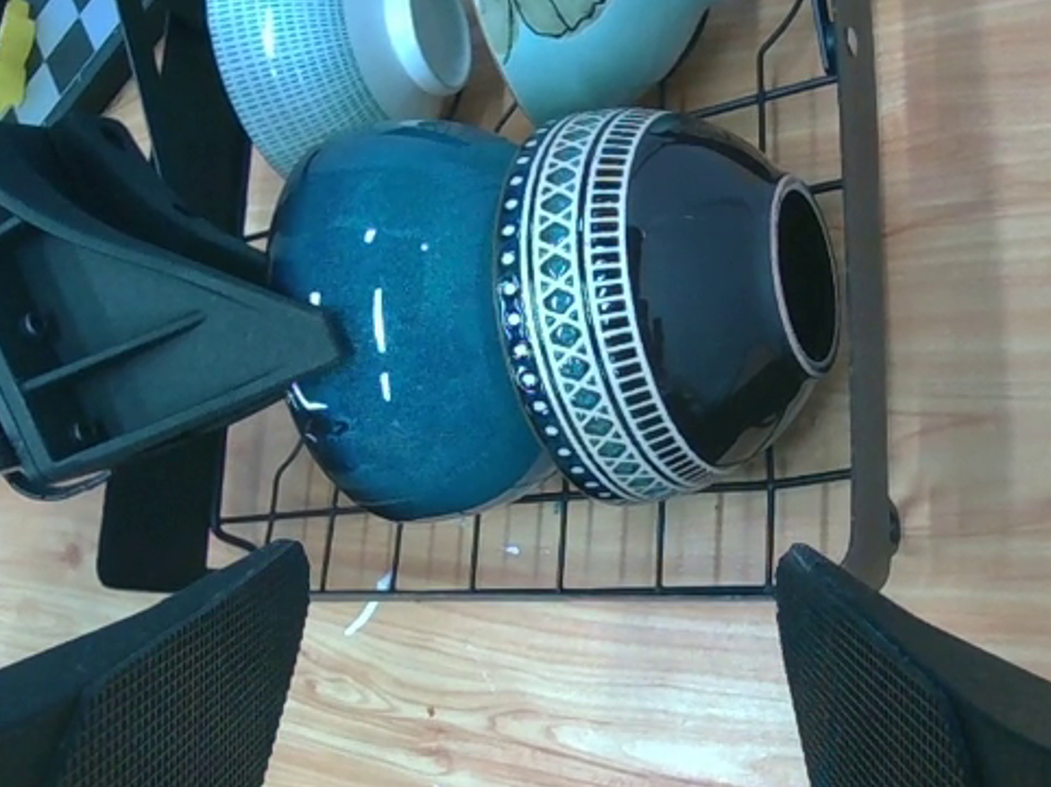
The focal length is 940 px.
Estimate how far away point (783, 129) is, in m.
0.32
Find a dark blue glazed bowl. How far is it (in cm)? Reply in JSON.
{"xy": [419, 439], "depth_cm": 24.3}
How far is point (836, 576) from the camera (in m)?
0.12
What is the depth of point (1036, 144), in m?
0.28
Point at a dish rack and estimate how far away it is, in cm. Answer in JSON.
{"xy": [554, 543], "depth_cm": 34.3}
